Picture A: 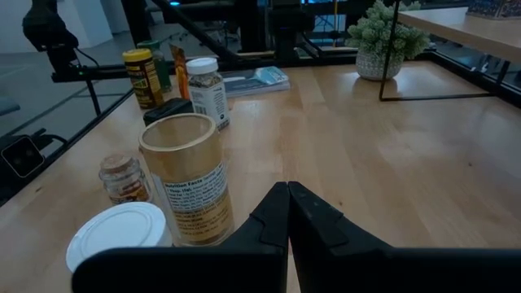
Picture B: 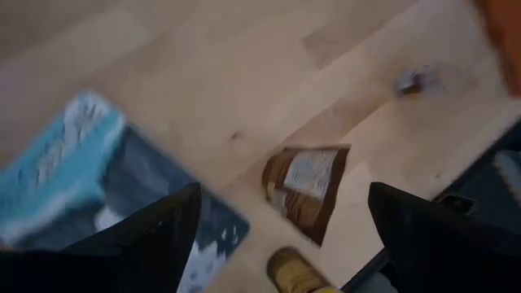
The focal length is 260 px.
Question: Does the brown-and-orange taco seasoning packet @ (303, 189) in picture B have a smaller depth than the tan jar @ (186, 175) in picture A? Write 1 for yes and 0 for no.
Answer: 0

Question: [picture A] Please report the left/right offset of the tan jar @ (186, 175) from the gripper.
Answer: 6.6 cm to the left

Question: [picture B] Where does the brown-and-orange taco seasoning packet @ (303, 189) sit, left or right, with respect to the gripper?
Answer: right

